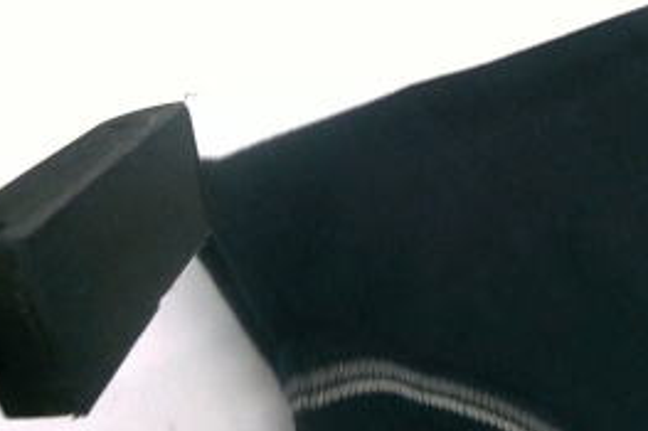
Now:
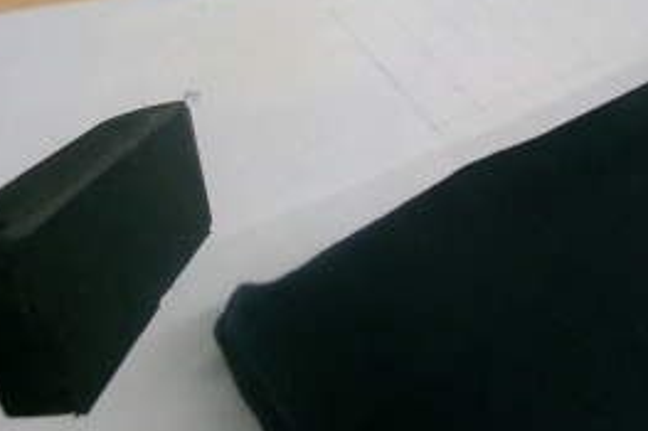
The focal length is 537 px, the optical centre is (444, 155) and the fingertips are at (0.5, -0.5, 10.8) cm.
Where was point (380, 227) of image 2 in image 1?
[329, 127]
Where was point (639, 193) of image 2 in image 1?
[573, 116]
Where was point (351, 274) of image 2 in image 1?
[299, 161]
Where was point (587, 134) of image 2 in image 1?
[526, 65]
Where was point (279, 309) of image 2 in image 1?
[237, 193]
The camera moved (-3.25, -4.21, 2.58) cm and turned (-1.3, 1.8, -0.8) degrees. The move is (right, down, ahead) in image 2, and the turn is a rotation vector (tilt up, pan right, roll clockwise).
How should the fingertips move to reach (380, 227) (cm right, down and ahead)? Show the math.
In image 1: (329, 127)
Lens distortion: small
With the camera's turn undone = (329, 127) rotated by (1.3, -1.8, 0.8) degrees = (312, 113)
Parallax in y = 113 - 227 = -114 px
Pixels from centre = 113 - 155 = -42 px
Depth = (focal length · move down - pixels from centre · move ahead) / parallax = (537 · (-4.21) - (-42) · 2.58) / (-114) = (-2260.77 - (-108.36)) / (-114) = -2152.41 / (-114) = 18.9 cm
Right of the camera = (x - centre x) · depth / focal length = (380 - 444) · 18.9 / 537 = -2.3 cm
Down from the camera = (y - centre y) · depth / focal length = (227 - 155) · 18.9 / 537 = 2.5 cm
Offset = (right, down, depth) - fingertips = (-2.3, 2.5, 18.9) - (0.5, -0.5, 10.8) = (-2.8, 3.0, 8.1) cm
Between the fingers? no
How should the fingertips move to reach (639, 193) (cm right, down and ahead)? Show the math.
In image 1: (573, 116)
Lens distortion: small
With the camera's turn undone = (573, 116) rotated by (1.3, -1.8, 0.8) degrees = (556, 106)
Parallax in y = 106 - 193 = -87 px
Pixels from centre = 106 - 155 = -49 px
Depth = (focal length · move down - pixels from centre · move ahead) / parallax = (537 · (-4.21) - (-49) · 2.58) / (-87) = (-2260.77 - (-126.42)) / (-87) = -2134.35 / (-87) = 24.5 cm
Right of the camera = (x - centre x) · depth / focal length = (639 - 444) · 24.5 / 537 = 8.9 cm
Down from the camera = (y - centre y) · depth / focal length = (193 - 155) · 24.5 / 537 = 1.7 cm
Offset = (right, down, depth) - fingertips = (8.9, 1.7, 24.5) - (0.5, -0.5, 10.8) = (8.4, 2.2, 13.7) cm
Between the fingers? no
